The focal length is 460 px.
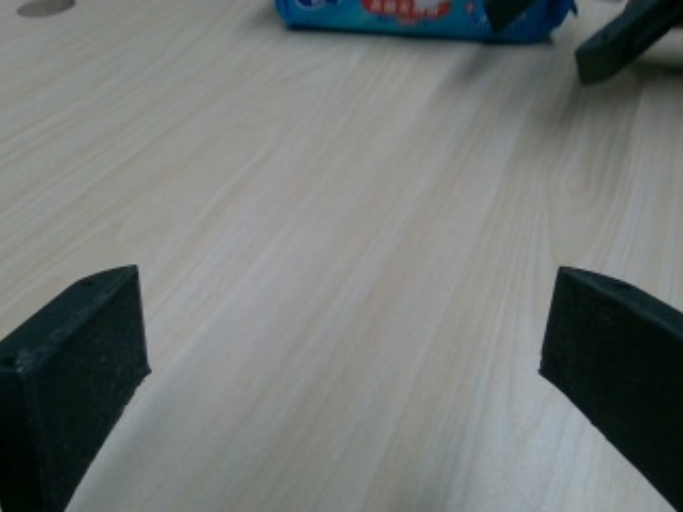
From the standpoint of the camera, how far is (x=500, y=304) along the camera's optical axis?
192 mm

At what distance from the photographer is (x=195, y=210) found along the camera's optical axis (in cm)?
22.0

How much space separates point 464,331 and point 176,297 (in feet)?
0.377

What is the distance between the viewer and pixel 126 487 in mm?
137

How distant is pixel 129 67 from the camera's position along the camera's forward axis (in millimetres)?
313

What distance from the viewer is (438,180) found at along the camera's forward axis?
9.53 inches

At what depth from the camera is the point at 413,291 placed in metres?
0.194

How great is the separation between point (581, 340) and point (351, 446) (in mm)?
86

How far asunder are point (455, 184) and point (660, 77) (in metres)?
0.193

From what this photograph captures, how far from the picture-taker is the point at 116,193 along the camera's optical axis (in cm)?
22.6

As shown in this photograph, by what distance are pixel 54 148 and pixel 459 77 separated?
25.6 cm

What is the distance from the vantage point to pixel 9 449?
0.191 ft

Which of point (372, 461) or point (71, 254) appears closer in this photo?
point (372, 461)

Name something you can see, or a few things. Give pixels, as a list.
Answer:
- wipes [417, 20]

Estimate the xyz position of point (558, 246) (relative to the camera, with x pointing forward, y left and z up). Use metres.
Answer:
(0.215, -0.096, 0.004)

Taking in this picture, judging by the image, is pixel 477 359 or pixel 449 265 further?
pixel 449 265

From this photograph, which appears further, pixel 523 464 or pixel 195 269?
pixel 195 269

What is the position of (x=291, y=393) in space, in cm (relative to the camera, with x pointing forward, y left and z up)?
(16.1, 1.8, -4.8)
